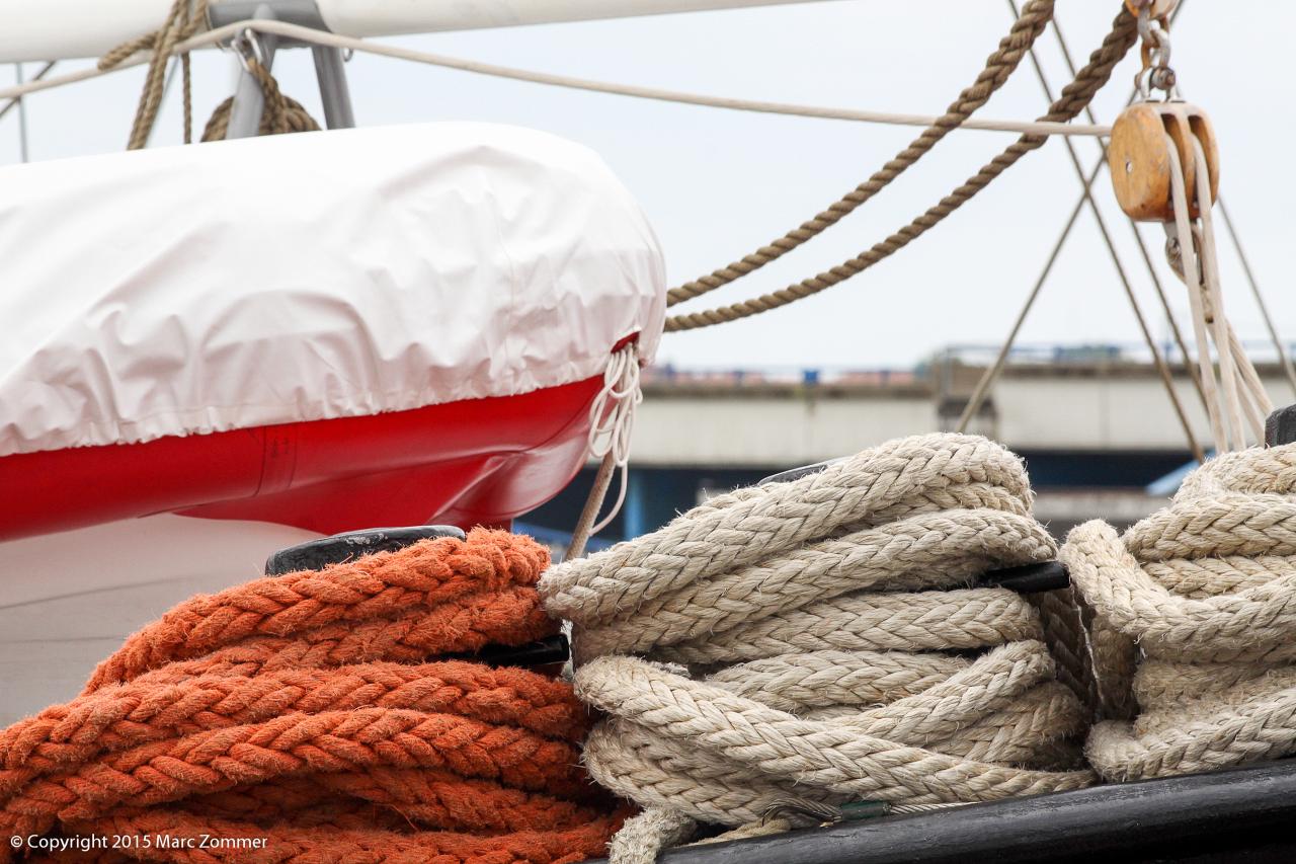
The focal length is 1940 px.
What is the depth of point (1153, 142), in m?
2.91
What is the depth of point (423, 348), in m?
2.83
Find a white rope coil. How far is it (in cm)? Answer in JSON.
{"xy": [823, 645], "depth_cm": 227.0}
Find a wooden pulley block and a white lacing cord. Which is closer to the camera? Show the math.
Wooden pulley block: pixel (1153, 157), depth ≈ 290.0 cm
White lacing cord: pixel (610, 442), depth ≈ 328.5 cm
Compare the depths: 290.0 < 328.5
Answer: wooden pulley block
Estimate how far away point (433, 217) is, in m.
2.88
